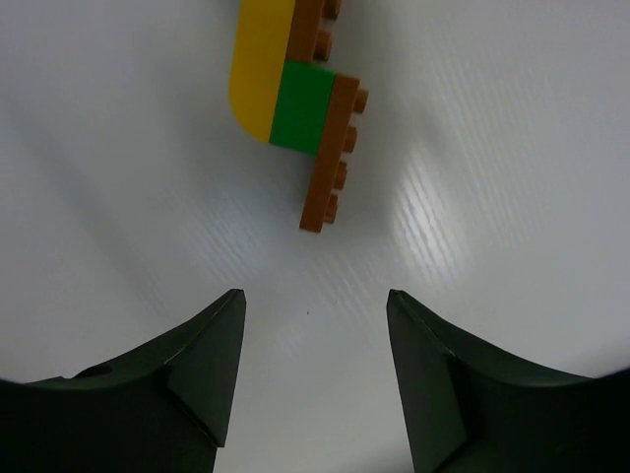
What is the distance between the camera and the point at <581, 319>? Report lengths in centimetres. 20.8 cm
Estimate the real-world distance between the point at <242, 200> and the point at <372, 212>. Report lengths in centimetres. 6.4 cm
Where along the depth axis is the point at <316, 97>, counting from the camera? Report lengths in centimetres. 14.4 cm
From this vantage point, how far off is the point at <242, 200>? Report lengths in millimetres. 191 mm
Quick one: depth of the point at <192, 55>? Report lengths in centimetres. 16.7 cm
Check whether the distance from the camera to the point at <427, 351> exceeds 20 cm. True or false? False
